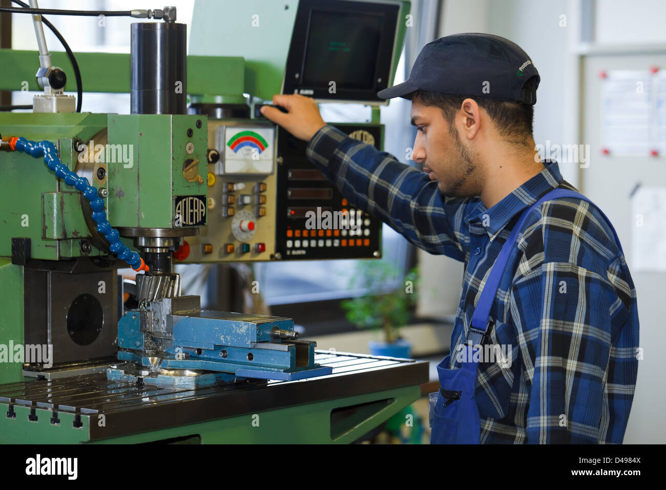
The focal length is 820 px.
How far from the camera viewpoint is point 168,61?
61.1 inches

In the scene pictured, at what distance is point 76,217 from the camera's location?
1534mm

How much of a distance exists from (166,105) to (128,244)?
0.31m

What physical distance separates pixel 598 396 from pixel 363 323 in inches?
123

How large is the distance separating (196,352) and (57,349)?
0.30 metres

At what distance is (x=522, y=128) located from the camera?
1.65m

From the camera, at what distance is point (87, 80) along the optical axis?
1.83 m

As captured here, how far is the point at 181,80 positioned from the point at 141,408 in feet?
2.06

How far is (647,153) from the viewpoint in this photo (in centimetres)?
389

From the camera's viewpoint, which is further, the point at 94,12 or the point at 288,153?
the point at 288,153

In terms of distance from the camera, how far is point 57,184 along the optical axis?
1.53m

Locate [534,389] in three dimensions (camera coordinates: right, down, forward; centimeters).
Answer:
(34, 24, 137)

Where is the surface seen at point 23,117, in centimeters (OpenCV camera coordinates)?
(-63, -26, 167)

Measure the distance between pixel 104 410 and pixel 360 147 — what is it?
1.04 meters

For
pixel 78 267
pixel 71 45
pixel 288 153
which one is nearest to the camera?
pixel 78 267

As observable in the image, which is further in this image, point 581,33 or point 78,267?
point 581,33

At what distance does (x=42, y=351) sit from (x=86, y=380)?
0.11m

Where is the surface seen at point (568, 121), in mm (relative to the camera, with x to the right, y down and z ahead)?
(1163, -610, 4027)

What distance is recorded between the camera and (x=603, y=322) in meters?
1.39

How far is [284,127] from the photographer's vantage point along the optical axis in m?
2.02

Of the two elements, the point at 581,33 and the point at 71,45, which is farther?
the point at 581,33

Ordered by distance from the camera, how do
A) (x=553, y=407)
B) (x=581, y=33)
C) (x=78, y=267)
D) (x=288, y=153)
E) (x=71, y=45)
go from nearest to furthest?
(x=553, y=407) → (x=78, y=267) → (x=288, y=153) → (x=71, y=45) → (x=581, y=33)

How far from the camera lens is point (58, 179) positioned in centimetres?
153
